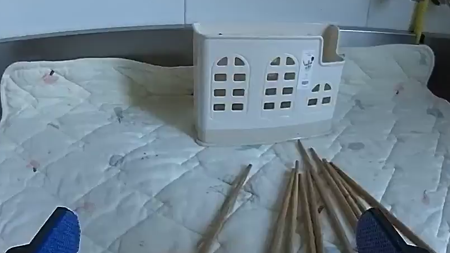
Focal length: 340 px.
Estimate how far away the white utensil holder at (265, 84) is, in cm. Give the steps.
Real span ≈ 15.2 cm
Edges: (268, 24), (268, 142)
Span in the image = 142 − 24 = 118 px
Depth = focal length × real span ÷ span in the image = 340 × 15.2 ÷ 118 = 43.8 cm
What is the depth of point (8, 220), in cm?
29.0
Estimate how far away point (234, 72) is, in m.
0.391
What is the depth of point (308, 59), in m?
0.399
